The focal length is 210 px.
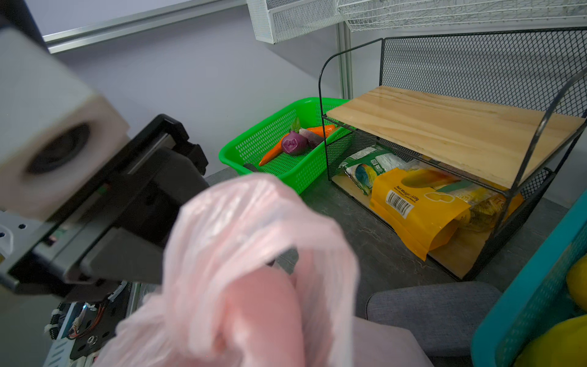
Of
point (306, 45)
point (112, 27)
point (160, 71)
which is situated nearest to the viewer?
point (112, 27)

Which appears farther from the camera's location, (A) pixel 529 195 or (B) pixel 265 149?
(B) pixel 265 149

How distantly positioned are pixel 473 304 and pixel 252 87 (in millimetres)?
658

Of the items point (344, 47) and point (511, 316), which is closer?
point (511, 316)

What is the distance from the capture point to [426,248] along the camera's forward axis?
0.266m

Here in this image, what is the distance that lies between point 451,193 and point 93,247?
361mm

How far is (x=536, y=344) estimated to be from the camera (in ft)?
0.627

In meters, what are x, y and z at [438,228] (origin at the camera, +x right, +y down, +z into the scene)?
(0.177, 0.061, 0.256)

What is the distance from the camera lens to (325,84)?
29.31 inches

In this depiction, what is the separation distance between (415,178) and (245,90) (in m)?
0.523

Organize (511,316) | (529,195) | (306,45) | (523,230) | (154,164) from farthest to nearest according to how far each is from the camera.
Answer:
(306,45), (523,230), (529,195), (511,316), (154,164)

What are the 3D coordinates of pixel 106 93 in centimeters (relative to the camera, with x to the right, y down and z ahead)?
(-46.2, -18.8, 49.8)

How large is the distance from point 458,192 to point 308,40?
0.590 meters

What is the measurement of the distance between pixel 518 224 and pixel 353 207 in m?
0.243

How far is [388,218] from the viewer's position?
338 mm

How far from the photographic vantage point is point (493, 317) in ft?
0.558

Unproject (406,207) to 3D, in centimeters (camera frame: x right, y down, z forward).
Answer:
(15.8, 4.2, 29.7)

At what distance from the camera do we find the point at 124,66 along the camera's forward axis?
491 millimetres

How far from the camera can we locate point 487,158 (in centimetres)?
21.7

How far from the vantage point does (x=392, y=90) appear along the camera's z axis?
0.406 m

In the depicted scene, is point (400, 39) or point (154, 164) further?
point (400, 39)

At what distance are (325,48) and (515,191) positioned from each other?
657 millimetres

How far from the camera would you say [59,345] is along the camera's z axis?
34.7 centimetres
